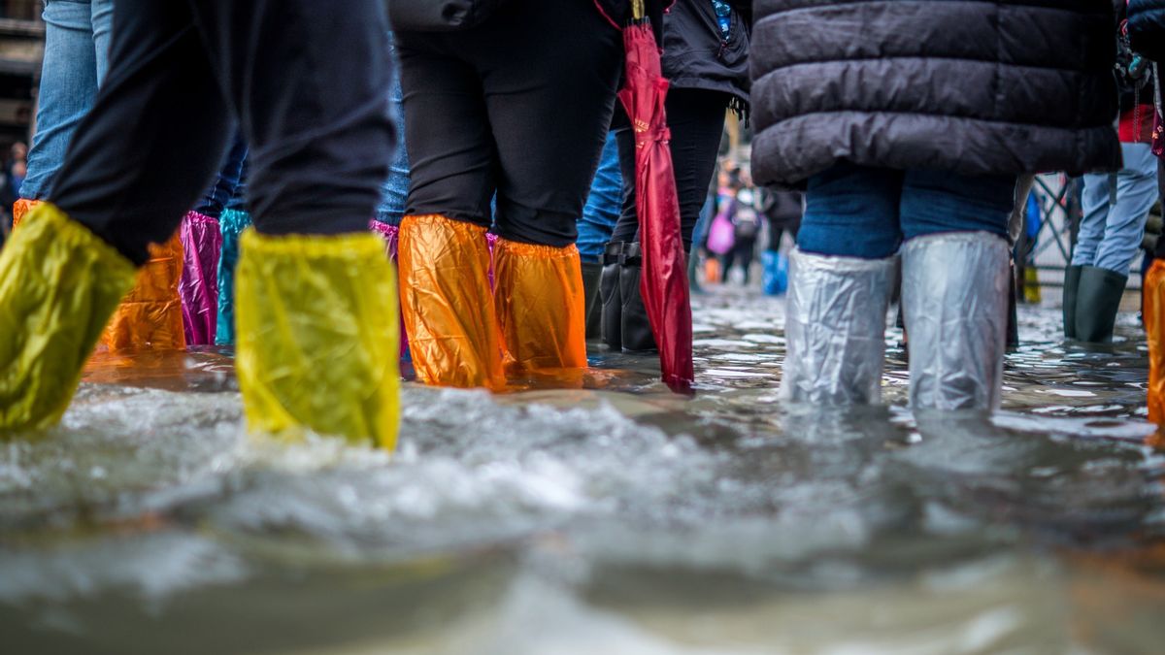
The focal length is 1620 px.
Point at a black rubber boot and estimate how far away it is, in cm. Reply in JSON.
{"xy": [634, 305], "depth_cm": 404.0}
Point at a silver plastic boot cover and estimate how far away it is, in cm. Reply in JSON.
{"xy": [955, 318], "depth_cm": 264.0}
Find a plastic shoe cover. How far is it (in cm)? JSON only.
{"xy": [316, 337], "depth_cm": 224.4}
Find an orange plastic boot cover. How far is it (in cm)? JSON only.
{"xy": [449, 303], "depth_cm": 300.7}
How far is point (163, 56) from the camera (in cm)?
248.7
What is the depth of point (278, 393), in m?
2.238
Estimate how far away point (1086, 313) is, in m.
4.916
